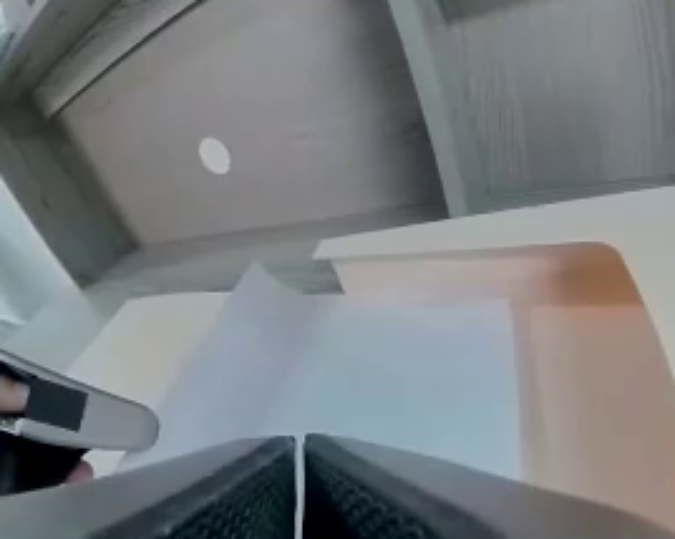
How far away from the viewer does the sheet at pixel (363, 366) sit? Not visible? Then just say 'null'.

250 millimeters.

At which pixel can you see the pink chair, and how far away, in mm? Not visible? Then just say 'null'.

null

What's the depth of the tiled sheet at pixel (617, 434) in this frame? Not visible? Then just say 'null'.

null

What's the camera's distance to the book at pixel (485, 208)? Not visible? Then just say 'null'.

null

